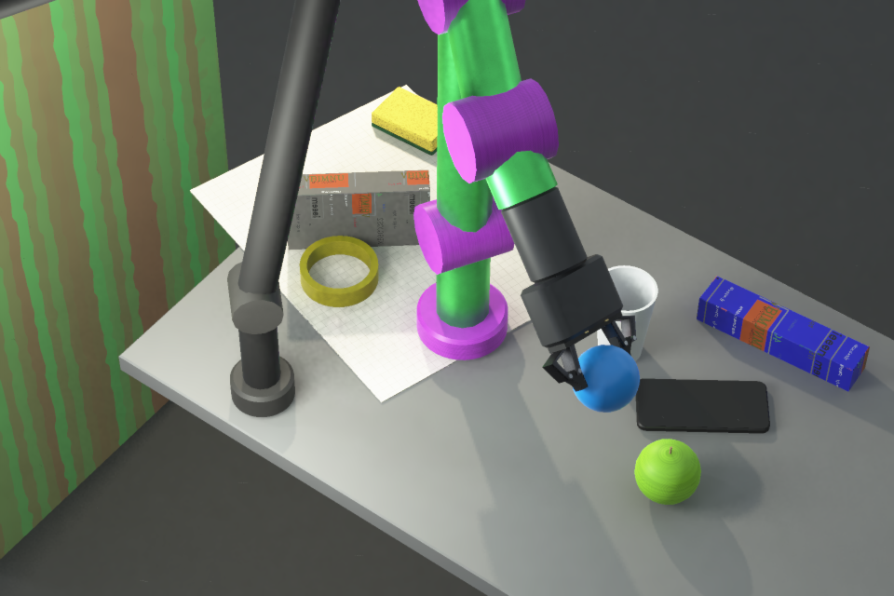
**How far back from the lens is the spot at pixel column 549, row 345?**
2.15 m

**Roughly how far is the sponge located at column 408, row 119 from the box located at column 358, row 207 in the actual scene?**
0.21 m

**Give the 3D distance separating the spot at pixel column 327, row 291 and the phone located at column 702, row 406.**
0.46 m

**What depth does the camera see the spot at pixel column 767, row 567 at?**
2.38 m

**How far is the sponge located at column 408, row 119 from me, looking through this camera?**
2.80 m

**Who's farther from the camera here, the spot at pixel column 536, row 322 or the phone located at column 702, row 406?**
the phone located at column 702, row 406

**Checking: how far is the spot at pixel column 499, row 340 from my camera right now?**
2.57 m

